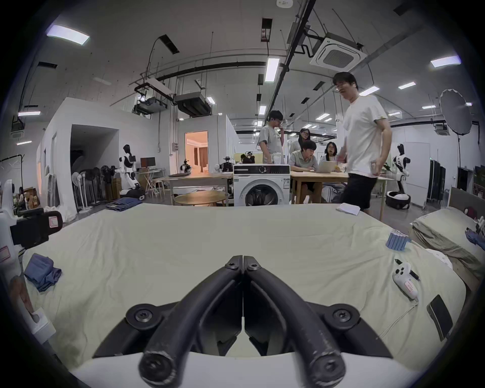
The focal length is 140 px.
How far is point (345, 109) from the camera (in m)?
4.639
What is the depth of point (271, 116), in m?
1.866
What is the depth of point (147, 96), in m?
3.947
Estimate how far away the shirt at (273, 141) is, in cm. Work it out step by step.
Real size ≈ 41.6 cm
Opposite edges: (259, 131), (282, 148)
Apparent size = √((282 − 259)² + (148 − 131)²) = 29 px
Depth = focal length × real size / apparent size = 140 × 41.6 / 29 = 200.8 cm
